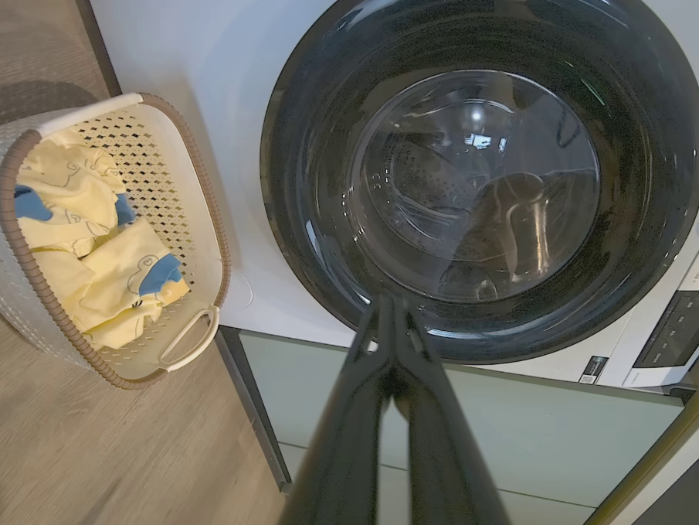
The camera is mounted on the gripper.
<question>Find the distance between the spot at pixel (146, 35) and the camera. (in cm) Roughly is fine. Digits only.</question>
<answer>44</answer>
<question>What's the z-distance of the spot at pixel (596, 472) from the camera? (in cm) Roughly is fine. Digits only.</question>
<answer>70</answer>
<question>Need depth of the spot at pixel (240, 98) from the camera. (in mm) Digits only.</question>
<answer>450</answer>
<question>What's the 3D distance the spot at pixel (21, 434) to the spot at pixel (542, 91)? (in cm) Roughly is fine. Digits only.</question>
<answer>73</answer>
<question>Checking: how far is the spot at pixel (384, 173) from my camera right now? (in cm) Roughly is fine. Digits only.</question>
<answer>48</answer>
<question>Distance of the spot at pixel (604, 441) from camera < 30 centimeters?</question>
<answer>no</answer>
